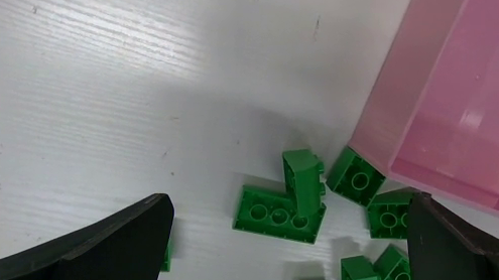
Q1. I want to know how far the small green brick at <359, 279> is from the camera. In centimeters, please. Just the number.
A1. 29.4

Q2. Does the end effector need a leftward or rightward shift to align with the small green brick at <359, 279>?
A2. right

